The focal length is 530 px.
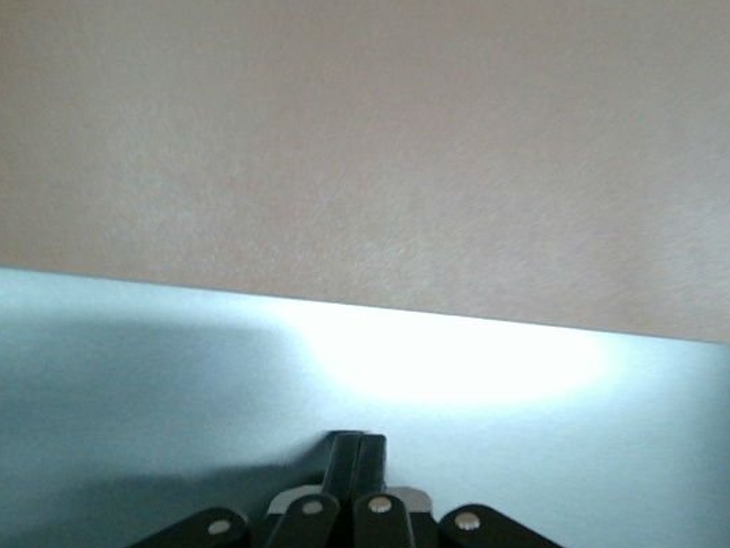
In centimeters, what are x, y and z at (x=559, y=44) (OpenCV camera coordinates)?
(7.6, -8.9, 20.0)

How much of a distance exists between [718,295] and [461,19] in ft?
0.492

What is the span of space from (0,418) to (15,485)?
0.73 inches

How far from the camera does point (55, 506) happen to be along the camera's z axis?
0.494 ft

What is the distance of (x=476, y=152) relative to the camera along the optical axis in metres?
0.189

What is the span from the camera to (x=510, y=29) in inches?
7.70

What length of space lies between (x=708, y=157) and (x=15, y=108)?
251mm

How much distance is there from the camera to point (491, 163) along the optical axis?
19.0cm

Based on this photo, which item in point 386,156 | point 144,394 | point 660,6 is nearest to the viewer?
point 144,394

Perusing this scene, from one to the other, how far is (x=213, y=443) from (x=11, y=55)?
130 mm

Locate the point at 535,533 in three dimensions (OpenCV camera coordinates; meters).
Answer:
(0.034, 0.052, 0.104)

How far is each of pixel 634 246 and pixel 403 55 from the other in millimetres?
114

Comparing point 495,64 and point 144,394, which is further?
point 495,64

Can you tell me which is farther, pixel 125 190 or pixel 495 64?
pixel 495 64

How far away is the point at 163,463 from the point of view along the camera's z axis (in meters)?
0.157

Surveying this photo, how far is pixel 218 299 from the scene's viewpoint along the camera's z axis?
0.165 m

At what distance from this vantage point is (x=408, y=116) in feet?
0.605

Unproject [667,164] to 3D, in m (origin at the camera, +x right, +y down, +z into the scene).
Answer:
(0.122, -0.044, 0.206)

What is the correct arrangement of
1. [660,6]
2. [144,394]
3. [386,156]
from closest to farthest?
[144,394], [386,156], [660,6]

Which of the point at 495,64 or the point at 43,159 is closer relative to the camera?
the point at 43,159

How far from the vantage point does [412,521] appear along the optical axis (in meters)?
0.120

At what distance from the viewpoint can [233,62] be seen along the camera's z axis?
17.4cm

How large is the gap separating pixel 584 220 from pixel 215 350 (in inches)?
5.49
